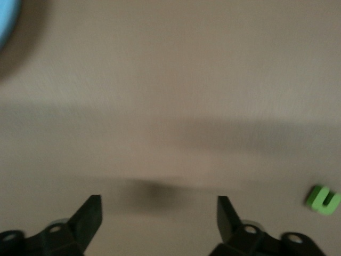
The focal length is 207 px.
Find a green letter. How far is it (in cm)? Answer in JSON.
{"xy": [323, 199], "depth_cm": 19.8}
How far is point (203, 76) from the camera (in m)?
0.192
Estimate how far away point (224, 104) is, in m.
0.195
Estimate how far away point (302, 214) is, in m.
0.207
